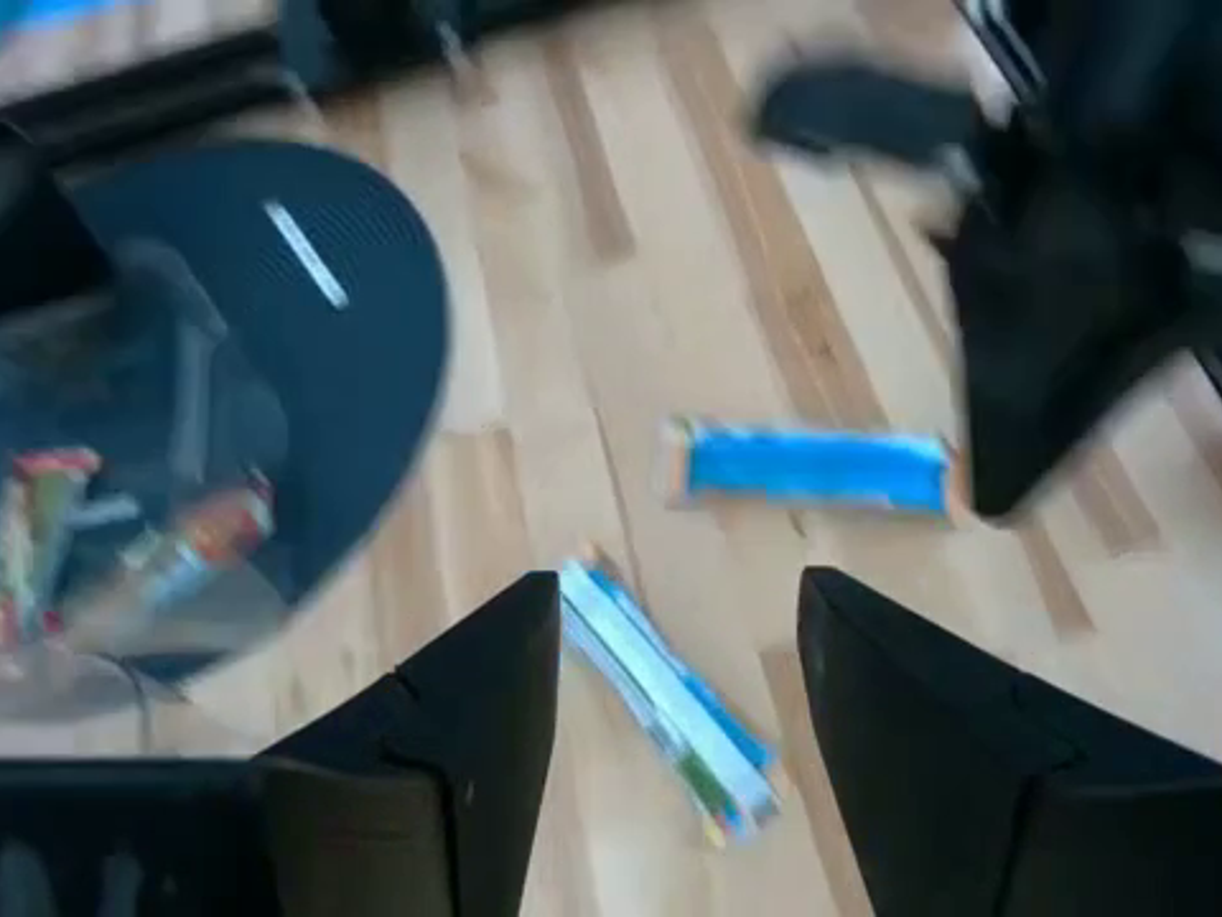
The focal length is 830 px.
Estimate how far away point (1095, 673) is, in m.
0.326
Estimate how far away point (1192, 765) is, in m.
0.061
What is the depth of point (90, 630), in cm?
38.7
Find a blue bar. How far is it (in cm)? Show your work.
Pixel: (670, 668)
Edges: (570, 562), (762, 825)
Span in the image = sqrt((762 - 570)^2 + (825 - 562)^2) = 326 px
Physical span ≈ 13.6 cm
Depth = focal length * physical span / span in the image = 830 * 13.6 / 326 = 34.6 cm
